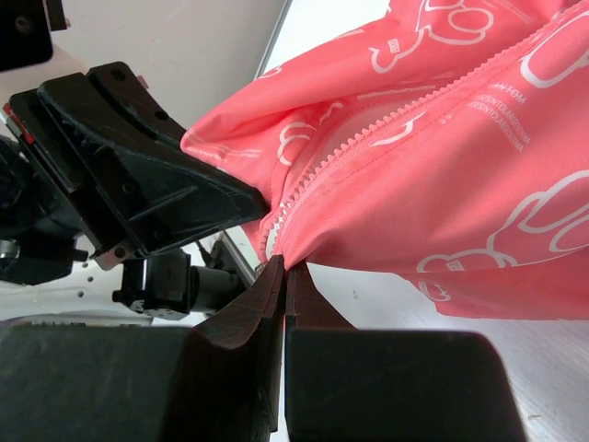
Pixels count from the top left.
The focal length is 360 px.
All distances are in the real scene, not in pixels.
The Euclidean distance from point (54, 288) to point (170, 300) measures 12.5 cm.
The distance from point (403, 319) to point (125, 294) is 30.6 cm.
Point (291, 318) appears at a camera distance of 8.3 cm.
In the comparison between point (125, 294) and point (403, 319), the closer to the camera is point (403, 319).
